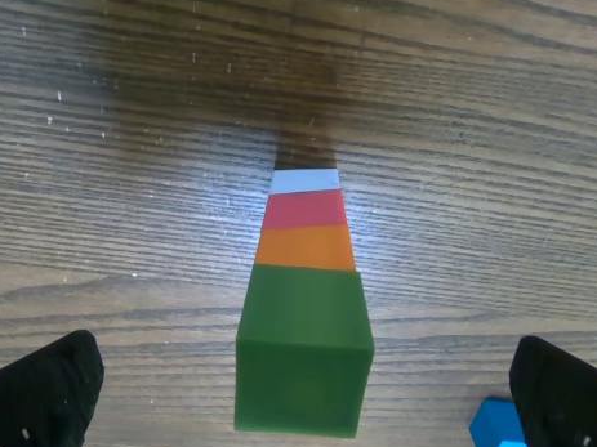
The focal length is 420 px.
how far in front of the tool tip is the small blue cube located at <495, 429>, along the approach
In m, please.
0.069 metres
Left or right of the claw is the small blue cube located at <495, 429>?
right
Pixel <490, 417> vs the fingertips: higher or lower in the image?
lower
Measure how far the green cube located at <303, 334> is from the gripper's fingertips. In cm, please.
2.0 centimetres
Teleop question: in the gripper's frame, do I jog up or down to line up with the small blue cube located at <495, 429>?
down
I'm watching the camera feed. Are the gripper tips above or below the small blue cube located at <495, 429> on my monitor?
above
